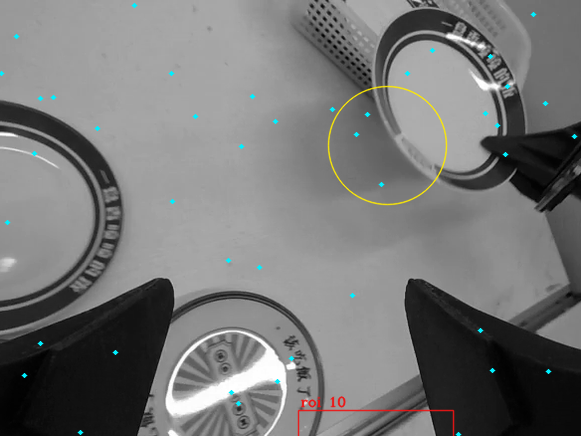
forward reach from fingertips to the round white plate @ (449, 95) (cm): 29.7
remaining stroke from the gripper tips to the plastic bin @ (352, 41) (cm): 39.7
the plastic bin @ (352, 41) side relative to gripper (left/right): right
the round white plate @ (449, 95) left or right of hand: right
